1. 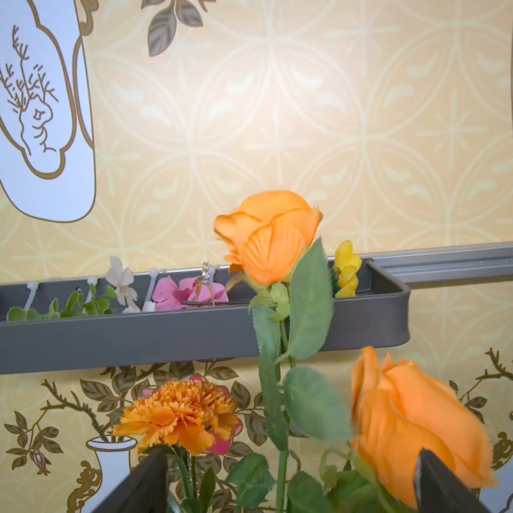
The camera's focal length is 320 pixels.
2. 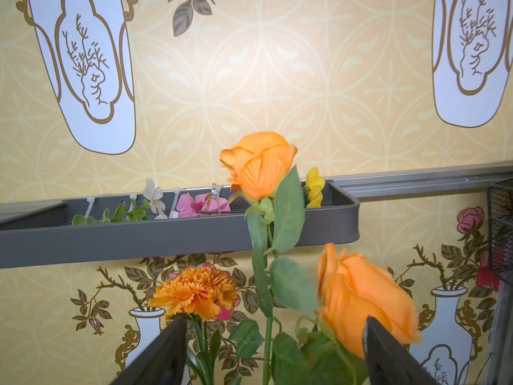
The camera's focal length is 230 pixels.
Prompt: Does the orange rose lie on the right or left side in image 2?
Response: Right.

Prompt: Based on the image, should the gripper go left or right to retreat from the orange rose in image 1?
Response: Left.

